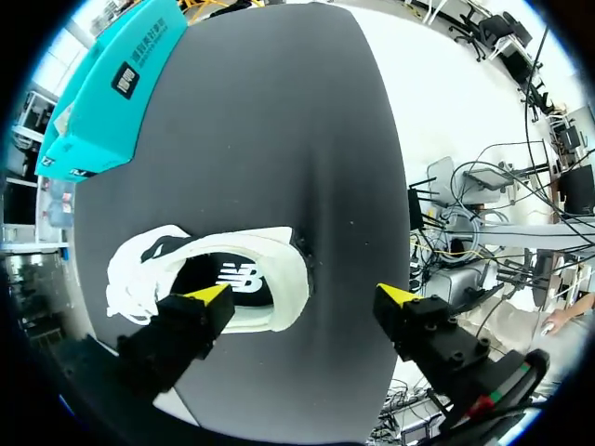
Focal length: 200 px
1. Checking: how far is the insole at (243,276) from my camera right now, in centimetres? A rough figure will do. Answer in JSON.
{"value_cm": 18}
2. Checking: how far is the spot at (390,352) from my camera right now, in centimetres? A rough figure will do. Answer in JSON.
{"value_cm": 22}
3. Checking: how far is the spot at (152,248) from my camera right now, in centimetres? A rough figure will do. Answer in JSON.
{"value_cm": 16}
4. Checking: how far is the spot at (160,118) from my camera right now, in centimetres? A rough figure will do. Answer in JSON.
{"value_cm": 23}
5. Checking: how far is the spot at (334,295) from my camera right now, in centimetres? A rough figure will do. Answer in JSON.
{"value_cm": 22}
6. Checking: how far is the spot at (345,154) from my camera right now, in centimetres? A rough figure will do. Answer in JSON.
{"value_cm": 23}
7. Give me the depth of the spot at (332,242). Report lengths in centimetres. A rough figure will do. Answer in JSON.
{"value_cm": 22}
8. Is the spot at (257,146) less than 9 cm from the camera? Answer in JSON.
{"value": false}
